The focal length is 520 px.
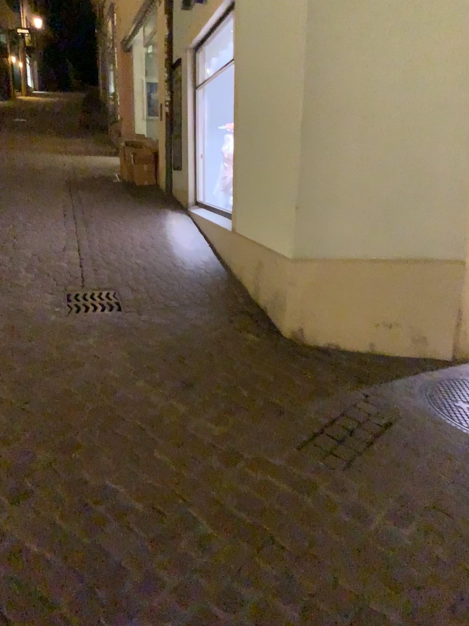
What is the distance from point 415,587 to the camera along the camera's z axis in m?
1.57

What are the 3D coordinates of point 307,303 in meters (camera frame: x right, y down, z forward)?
(0.45, -0.02, 3.16)

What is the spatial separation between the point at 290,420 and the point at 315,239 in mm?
1182

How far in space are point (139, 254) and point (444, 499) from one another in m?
3.55

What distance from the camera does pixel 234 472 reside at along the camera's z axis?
201 cm

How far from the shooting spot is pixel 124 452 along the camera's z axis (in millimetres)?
2051

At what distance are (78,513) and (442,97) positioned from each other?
2.74 metres

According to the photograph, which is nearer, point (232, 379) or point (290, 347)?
point (232, 379)

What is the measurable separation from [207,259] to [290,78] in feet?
6.76

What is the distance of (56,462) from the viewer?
196cm

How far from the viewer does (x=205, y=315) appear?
348 centimetres

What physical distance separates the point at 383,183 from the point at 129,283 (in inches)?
80.9

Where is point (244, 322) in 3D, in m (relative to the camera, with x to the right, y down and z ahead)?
(0.07, 0.11, 3.39)

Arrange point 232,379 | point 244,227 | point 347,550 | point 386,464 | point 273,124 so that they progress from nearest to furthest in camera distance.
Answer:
1. point 347,550
2. point 386,464
3. point 232,379
4. point 273,124
5. point 244,227

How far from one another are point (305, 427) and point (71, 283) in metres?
2.39

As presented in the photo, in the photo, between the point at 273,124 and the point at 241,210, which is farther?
the point at 241,210

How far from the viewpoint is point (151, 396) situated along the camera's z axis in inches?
97.0

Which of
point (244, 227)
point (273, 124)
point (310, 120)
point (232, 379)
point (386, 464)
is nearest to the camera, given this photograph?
point (386, 464)

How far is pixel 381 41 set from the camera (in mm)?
2797

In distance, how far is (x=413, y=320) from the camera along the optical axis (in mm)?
3176

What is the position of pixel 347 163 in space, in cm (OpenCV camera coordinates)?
(64, -81, 294)

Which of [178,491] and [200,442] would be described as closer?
[178,491]

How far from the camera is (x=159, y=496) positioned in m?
1.84
